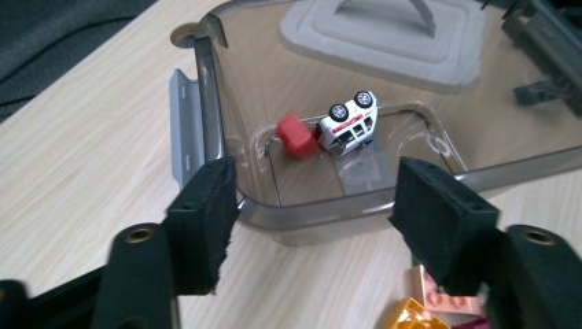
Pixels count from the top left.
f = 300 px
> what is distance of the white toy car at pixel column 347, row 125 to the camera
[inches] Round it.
I'd estimate 10 in.
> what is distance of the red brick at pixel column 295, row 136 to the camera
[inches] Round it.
I'd estimate 11 in.
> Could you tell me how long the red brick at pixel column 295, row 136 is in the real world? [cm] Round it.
Roughly 4 cm.
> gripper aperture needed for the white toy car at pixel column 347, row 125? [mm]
Around 40 mm across.
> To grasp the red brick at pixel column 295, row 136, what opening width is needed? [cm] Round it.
About 3 cm, judging by the image.
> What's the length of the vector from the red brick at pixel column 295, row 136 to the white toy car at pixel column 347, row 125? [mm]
Approximately 48 mm.
